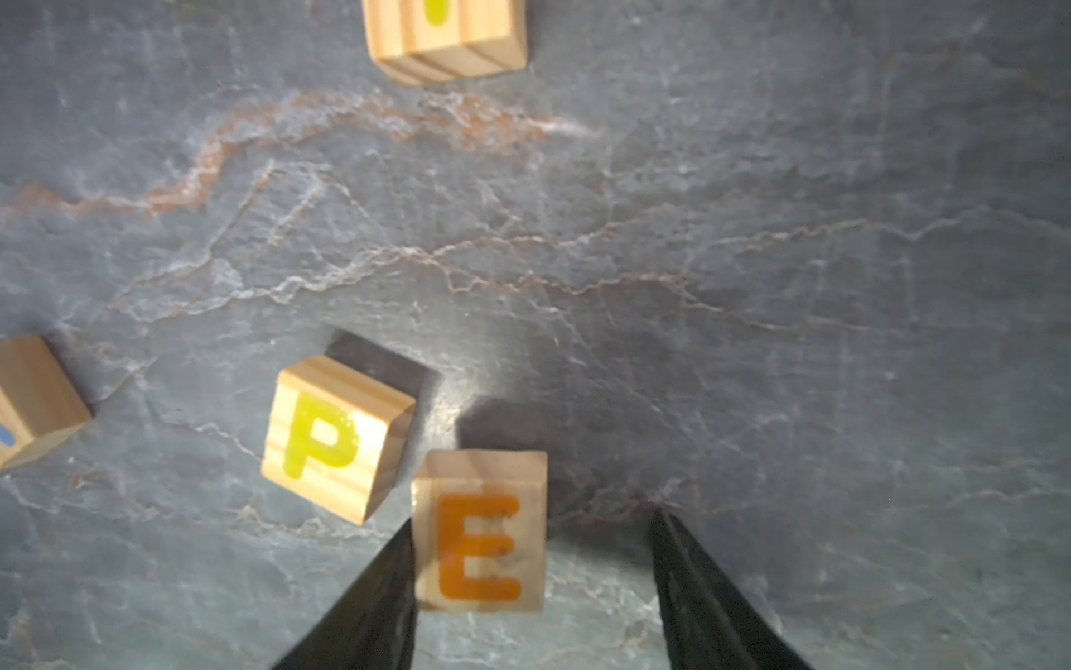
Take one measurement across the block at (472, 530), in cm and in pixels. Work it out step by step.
True span ≈ 2.9 cm
Opposite edges: (413, 529), (545, 532)
Span in pixels = √((545 − 413)² + (532 − 529)²) = 132 px
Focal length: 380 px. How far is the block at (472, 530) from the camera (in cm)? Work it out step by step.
Depth = focal length × true span ÷ span in pixels = 380 × 2.9 ÷ 132 = 8.3 cm
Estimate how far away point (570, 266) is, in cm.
8.7
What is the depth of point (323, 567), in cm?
11.7
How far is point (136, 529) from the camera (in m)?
0.127
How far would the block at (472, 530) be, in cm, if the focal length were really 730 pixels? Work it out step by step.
Depth = focal length × true span ÷ span in pixels = 730 × 2.9 ÷ 132 = 16.0 cm
